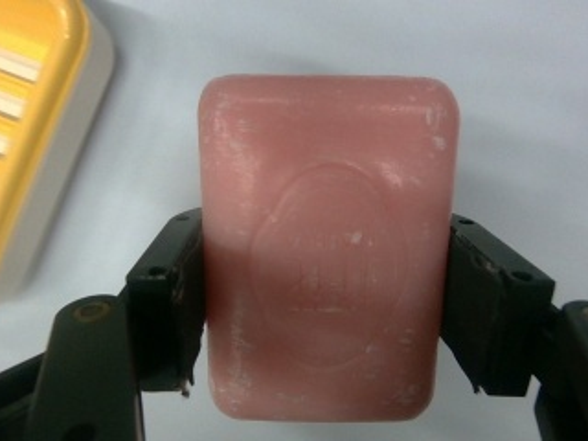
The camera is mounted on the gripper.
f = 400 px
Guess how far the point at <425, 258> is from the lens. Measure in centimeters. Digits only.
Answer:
7.1
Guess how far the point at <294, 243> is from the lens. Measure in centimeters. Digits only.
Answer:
6.9
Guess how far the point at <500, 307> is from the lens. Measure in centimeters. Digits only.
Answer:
6.6
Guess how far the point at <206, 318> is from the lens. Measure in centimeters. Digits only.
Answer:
7.9
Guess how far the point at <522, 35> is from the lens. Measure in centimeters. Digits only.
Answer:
16.1
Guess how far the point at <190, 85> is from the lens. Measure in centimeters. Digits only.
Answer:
16.9
